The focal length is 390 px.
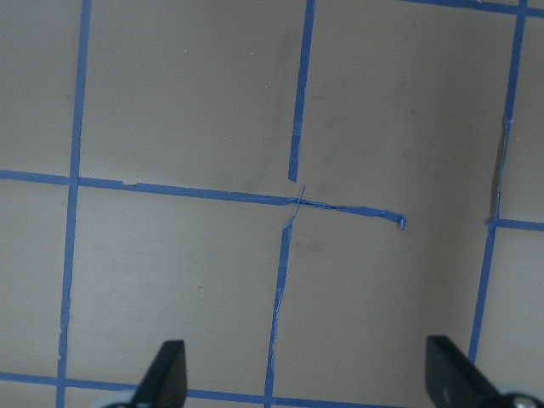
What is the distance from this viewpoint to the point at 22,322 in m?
0.457

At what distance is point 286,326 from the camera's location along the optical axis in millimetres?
465

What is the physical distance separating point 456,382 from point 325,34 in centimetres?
39.9

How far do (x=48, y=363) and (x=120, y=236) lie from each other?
17.5 centimetres

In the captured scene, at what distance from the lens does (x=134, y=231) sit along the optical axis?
0.451 meters

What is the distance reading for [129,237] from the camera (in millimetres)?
451

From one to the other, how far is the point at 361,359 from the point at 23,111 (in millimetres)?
481

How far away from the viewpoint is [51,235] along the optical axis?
0.449 metres

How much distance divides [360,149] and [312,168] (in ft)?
0.194

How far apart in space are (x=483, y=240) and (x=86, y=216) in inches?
18.08

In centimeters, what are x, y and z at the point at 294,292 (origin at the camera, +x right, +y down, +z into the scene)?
(2.5, 10.2, 46.1)

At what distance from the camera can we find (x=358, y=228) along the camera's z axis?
45.7 cm

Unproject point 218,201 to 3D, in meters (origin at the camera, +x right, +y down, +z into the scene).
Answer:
(-0.063, -0.004, 0.450)

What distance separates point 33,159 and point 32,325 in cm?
19.2

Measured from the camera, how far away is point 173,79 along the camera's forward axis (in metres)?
0.437

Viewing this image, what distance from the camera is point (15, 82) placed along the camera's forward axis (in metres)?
0.434

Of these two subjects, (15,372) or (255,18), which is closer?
(255,18)

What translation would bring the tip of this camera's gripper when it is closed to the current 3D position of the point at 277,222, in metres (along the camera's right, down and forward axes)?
(-0.007, -0.038, 0.293)

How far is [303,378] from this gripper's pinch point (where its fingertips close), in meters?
0.345

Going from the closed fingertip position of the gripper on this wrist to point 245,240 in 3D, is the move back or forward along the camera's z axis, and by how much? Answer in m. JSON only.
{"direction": "forward", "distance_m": 0.294}

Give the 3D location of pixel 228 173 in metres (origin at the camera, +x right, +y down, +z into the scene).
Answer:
(-0.051, -0.036, 0.448)

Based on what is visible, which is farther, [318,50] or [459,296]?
[459,296]

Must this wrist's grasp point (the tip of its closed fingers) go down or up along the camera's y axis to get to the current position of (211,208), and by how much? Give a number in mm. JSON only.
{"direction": "up", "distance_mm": 54}

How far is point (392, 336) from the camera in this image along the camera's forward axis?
0.469m
